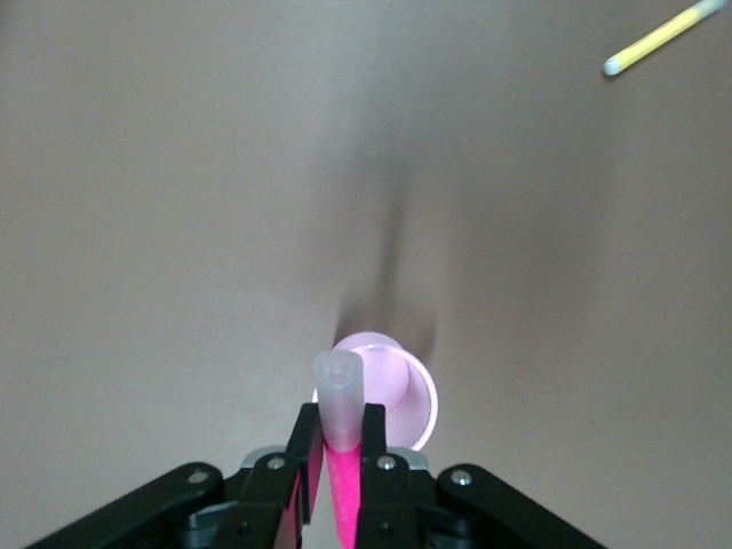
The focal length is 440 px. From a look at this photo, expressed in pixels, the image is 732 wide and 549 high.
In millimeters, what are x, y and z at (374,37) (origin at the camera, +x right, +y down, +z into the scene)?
(5, -227, 412)

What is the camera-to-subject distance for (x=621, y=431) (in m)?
0.427

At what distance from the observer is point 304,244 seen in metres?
0.411

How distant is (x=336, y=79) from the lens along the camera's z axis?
0.411 m

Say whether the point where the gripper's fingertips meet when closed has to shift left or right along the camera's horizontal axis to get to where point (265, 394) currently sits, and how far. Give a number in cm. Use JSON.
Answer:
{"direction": "left", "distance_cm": 8.5}

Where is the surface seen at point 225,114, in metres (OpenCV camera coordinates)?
(-0.132, -0.151, 0.406)

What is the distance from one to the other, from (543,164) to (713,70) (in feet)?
0.632

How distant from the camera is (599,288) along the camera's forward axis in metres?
0.425

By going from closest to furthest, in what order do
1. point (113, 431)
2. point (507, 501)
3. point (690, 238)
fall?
1. point (507, 501)
2. point (113, 431)
3. point (690, 238)

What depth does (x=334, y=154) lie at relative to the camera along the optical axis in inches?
16.19

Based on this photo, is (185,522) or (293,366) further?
(293,366)

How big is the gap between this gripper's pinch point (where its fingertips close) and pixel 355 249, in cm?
26.4

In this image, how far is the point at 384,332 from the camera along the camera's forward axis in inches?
16.34

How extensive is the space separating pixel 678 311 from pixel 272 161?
0.416 meters

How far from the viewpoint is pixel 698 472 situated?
1.414 feet

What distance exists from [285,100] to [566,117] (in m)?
0.268

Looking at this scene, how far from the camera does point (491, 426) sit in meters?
0.420

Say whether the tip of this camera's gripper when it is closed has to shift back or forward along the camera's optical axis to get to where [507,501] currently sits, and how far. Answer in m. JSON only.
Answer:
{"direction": "back", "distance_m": 0.064}

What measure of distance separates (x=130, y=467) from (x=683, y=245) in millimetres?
565

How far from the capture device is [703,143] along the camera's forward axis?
0.429 metres

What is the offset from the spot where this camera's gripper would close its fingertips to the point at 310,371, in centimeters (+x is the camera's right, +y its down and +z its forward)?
(-4.4, 2.3, 24.8)

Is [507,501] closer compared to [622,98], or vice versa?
[507,501]

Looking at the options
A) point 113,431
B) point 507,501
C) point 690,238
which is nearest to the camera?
point 507,501

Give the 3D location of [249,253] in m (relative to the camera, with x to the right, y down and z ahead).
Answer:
(-0.110, -0.024, 0.408)

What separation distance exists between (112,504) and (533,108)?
0.442 metres

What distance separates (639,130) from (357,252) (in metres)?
0.298
